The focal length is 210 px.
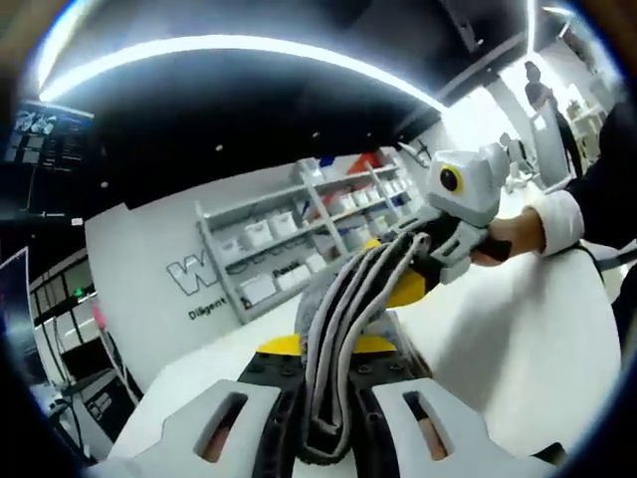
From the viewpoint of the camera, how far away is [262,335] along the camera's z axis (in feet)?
2.05

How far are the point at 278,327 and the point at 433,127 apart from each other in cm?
648.7

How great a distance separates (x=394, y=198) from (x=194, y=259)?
443.2 cm

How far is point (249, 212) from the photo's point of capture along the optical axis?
2.71m

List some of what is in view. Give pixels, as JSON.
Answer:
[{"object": "grey towel", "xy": [338, 319]}, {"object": "white table", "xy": [498, 349]}]

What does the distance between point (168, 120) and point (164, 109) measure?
18.0cm

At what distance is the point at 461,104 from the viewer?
3.82m

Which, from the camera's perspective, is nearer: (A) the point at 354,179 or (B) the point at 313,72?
(B) the point at 313,72

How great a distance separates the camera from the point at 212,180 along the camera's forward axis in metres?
2.85

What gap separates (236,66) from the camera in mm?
1475

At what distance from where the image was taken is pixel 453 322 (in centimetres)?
21.6

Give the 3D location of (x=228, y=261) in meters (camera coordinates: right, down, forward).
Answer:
(-1.007, 0.260, 2.084)

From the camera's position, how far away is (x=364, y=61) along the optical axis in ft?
7.20

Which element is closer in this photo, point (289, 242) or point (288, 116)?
point (288, 116)

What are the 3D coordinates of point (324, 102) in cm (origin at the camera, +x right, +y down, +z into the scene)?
(3.6, -203.0, 270.1)

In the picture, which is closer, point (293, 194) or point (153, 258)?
point (153, 258)

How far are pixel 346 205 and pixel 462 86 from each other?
4.46 metres

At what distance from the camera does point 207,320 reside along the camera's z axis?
2.21 meters
